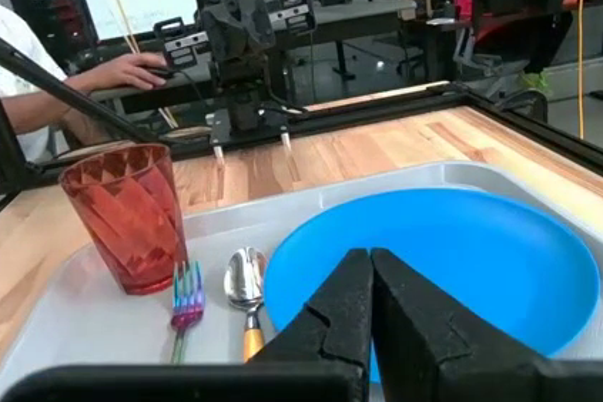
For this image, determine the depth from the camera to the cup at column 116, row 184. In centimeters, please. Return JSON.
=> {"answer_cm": 34.4}
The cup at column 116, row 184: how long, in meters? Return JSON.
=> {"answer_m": 0.128}
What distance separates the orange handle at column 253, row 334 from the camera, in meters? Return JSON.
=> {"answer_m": 0.328}
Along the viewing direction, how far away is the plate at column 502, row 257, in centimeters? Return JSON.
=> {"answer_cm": 37.2}
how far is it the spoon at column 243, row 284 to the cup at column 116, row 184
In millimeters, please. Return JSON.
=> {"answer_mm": 123}
